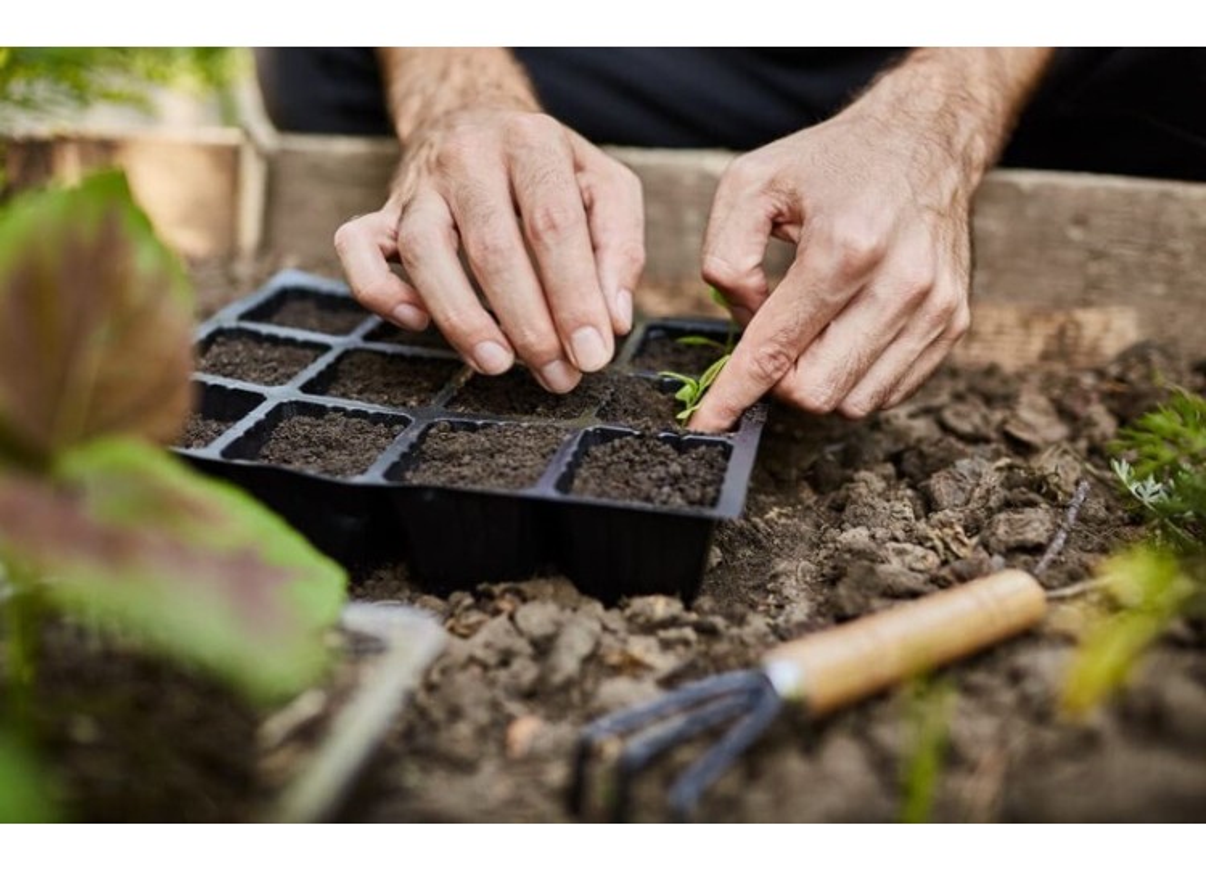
Compared with the black plastic seedling tray, is the spot at pixel (1169, 261) farther from the camera?
[A] No [B] Yes
=> B
Need depth of the cultivator wooden handle from the camera.
[A] 20.9 inches [B] 10.5 inches [C] 14.8 inches
=> A
How far into the scene is the spot at pixel (510, 742), counting from the camera?
[A] 45.8 inches [B] 4.6 inches [C] 21.3 inches [D] 9.9 inches
=> C
Kindly provide the distance between the spot at pixel (1169, 261) and the cultivator wooden handle @ (906, 641).
[A] 7.2 inches [B] 3.7 inches [C] 14.1 inches [D] 27.6 inches
=> C
What's the camera depth reading for the spot at pixel (550, 663)?
[A] 93.1 inches [B] 45.9 inches [C] 22.6 inches [D] 188.8 inches
=> C
Find the distance between the spot at pixel (84, 316) and the camera.
[A] 19.1 inches [B] 1.9 inches [C] 8.8 inches [D] 4.1 inches
=> A
Estimate how far the spot at pixel (84, 316) lies from the black plastic seedling tray @ (462, 507) in the physical scene.
[A] 6.5 inches [B] 9.8 inches
=> A
